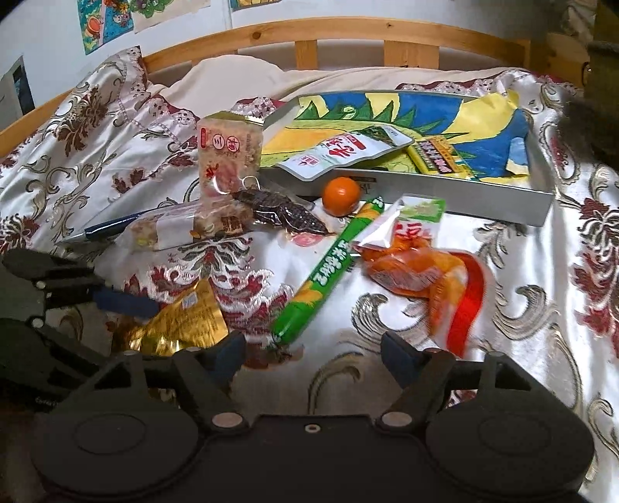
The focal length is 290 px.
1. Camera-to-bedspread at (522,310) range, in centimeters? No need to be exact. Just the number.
16
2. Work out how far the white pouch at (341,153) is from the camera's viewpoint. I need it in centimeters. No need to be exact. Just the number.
26
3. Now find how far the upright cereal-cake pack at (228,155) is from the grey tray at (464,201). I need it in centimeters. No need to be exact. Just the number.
21
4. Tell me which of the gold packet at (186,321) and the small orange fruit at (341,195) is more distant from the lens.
small orange fruit
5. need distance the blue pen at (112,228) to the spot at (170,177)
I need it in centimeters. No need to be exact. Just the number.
11
